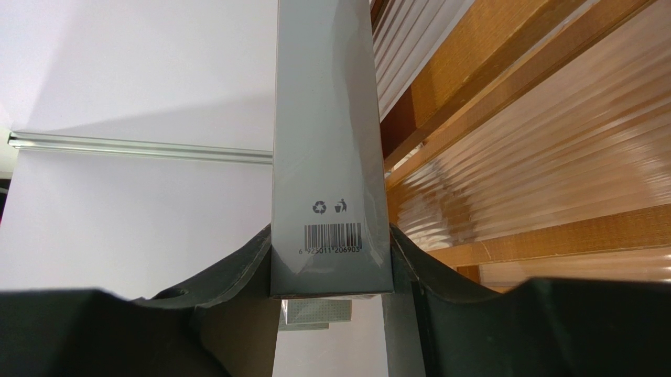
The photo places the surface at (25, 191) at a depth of 776 millimeters.
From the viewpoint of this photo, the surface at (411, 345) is 82 millimeters away.
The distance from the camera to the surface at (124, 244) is 803 millimeters.
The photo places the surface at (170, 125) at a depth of 732 millimeters.
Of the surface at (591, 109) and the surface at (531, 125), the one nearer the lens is the surface at (591, 109).
